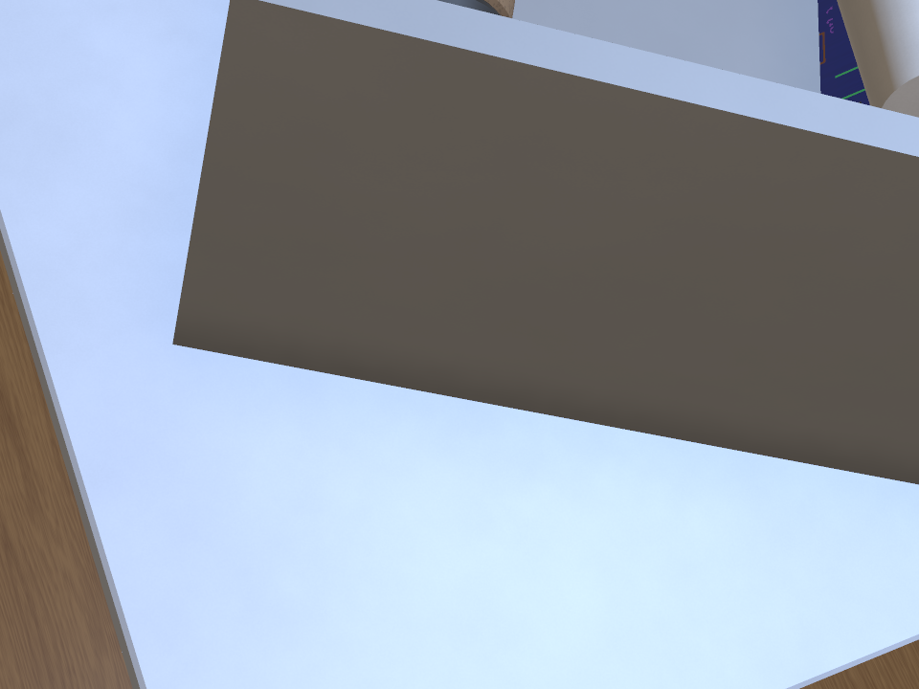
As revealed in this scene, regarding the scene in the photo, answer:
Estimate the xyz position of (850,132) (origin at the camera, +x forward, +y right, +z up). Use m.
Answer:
(0.387, 0.110, 0.059)

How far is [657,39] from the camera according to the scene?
0.671 metres

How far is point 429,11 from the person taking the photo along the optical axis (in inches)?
14.43

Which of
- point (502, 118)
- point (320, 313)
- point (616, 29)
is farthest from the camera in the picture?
point (616, 29)

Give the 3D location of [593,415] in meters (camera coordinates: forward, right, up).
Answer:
(0.572, 0.056, -0.030)

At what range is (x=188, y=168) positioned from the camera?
1.903 ft

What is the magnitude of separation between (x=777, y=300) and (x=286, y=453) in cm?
19.8

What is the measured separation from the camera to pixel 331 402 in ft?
1.814

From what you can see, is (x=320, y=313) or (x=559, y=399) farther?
(x=559, y=399)

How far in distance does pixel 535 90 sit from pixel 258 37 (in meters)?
0.076

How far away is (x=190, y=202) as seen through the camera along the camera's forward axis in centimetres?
57.4

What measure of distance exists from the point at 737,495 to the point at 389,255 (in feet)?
0.673

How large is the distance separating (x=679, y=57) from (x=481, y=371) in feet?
0.722

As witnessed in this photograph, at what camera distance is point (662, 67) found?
1.244ft

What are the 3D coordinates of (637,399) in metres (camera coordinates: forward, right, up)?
(0.553, 0.071, -0.022)

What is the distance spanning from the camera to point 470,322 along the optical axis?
0.506 metres

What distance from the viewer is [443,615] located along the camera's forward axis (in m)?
0.528

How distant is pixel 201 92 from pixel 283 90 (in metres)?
0.222

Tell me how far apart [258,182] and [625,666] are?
0.795 feet

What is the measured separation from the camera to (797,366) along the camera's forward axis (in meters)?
0.514

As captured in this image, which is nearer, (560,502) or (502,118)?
(502,118)

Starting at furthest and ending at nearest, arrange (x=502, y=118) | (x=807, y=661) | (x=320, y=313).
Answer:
(x=807, y=661) > (x=320, y=313) > (x=502, y=118)

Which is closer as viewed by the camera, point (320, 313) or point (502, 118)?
point (502, 118)
